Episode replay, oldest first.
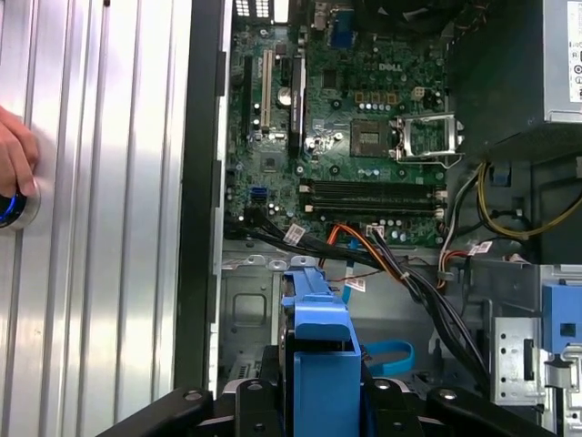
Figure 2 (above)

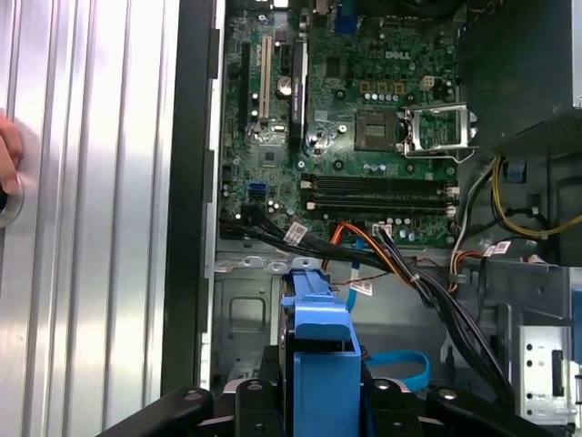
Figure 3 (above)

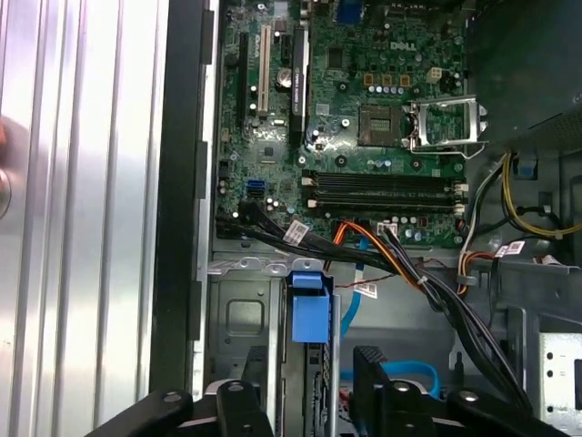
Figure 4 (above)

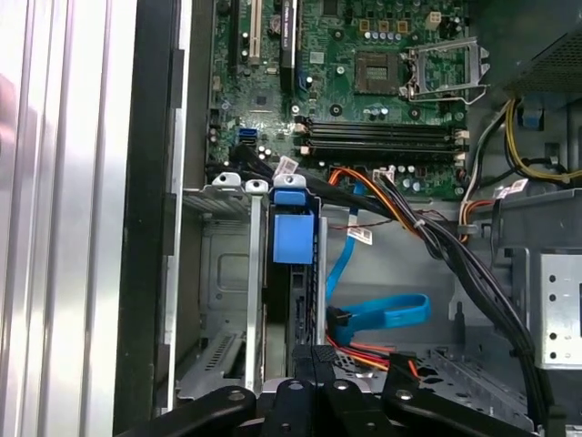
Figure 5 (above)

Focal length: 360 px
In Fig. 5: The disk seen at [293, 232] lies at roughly 19.4 centimeters from the camera.
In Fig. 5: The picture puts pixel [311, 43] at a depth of 34.7 centimeters.
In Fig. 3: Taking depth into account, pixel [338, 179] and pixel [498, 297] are 17.7 centimeters apart.
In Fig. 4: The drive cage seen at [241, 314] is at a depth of 35.7 centimeters.
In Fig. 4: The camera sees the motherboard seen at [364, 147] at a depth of 35.7 centimeters.
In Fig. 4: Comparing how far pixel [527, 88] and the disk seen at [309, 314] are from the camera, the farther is pixel [527, 88].
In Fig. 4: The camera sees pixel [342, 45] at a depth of 36.3 centimeters.
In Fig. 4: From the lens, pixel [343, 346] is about 36.4 centimeters away.
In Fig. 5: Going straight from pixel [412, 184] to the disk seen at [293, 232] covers 18.8 centimeters.
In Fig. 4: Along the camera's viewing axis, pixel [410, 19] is 36.6 centimeters out.
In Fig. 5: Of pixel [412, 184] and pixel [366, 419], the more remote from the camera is pixel [412, 184].
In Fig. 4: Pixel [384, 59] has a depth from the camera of 36.0 centimeters.
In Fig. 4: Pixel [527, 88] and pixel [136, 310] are 40.0 centimeters apart.
